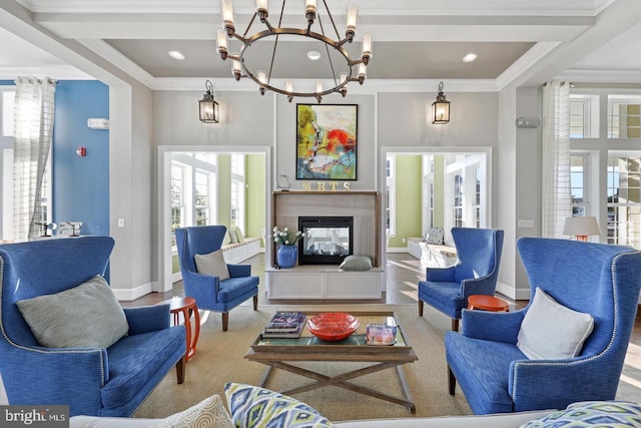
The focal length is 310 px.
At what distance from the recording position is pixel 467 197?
642 cm

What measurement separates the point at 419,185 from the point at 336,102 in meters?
5.29

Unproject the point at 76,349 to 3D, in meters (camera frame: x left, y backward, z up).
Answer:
(1.17, -1.50, -0.65)

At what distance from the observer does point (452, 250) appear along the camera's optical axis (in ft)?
20.3

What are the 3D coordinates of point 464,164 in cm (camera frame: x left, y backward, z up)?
(-296, -646, 101)

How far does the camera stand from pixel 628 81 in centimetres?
435

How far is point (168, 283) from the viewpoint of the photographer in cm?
478

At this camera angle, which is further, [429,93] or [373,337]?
[429,93]

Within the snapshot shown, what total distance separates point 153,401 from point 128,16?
3.18 meters

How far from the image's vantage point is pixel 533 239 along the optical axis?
2.01 m

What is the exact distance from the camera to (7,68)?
13.6ft

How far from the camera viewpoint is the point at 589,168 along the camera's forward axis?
457 centimetres

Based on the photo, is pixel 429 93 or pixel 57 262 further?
pixel 429 93

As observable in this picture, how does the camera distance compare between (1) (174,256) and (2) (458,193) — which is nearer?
(1) (174,256)

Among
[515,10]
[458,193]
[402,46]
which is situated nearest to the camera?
[515,10]

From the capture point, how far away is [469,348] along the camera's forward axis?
1.82 metres

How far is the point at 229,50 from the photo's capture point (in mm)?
3725

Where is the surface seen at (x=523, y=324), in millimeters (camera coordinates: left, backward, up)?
(-1223, -1893, -664)

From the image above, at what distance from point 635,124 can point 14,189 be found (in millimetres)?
8691

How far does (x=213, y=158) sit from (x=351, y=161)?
12.0 feet

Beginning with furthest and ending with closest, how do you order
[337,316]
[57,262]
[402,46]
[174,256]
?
[174,256], [402,46], [337,316], [57,262]

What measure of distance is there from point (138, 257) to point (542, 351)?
4.61 meters

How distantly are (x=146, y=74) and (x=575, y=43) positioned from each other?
5150 millimetres
